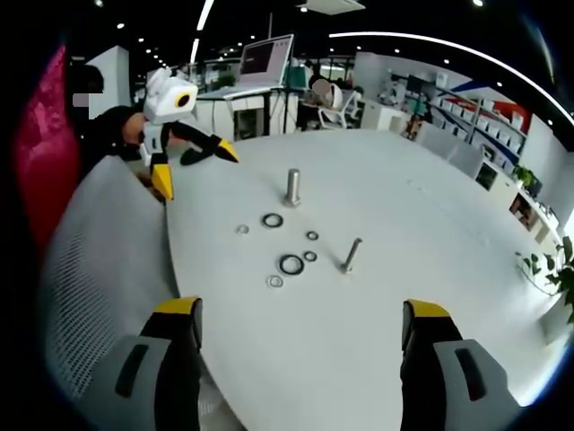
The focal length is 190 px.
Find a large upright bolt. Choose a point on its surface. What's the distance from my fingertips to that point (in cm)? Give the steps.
Where the fingertips would meet: at (300, 306), depth ≈ 12.5 cm
Large upright bolt: at (293, 188), depth ≈ 31.5 cm
Ahead = object depth - fingertip depth = 31.5 - 12.5 = 19.0 cm
Right of the fingertips ≈ -0.5 cm
Down from the fingertips ≈ -11.4 cm
Distance = √(ahead² + right² + down²) = √(19.0² + (-0.5)² + (-11.4)²) = 22.2 cm
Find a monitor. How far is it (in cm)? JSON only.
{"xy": [270, 58], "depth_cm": 56.8}
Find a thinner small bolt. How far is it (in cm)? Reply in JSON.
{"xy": [350, 256], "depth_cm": 22.3}
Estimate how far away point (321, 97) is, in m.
1.857
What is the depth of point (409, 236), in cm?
30.0
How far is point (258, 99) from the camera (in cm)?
163.2
